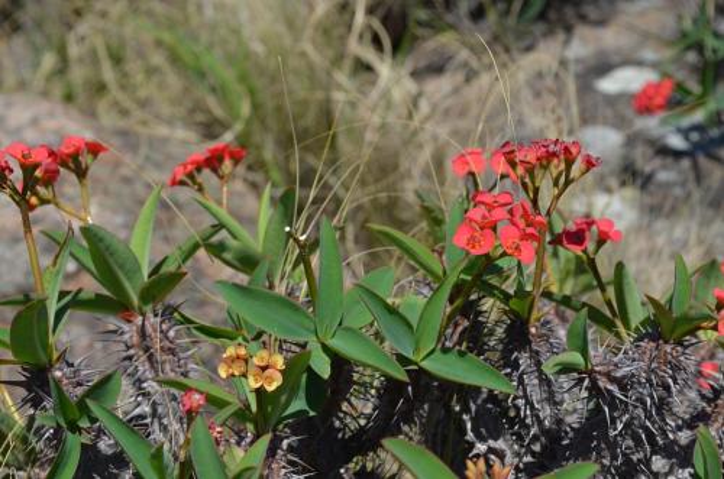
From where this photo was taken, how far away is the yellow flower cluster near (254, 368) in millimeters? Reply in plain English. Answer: The distance between the lens and the yellow flower cluster near (254, 368) is 726 mm.
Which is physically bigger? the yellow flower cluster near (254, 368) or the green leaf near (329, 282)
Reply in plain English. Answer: Physically, out of the green leaf near (329, 282) and the yellow flower cluster near (254, 368), the larger is the green leaf.
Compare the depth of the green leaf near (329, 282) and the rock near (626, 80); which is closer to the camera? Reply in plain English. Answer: Comparing how far the green leaf near (329, 282) and the rock near (626, 80) are from the camera, the nearer is the green leaf.
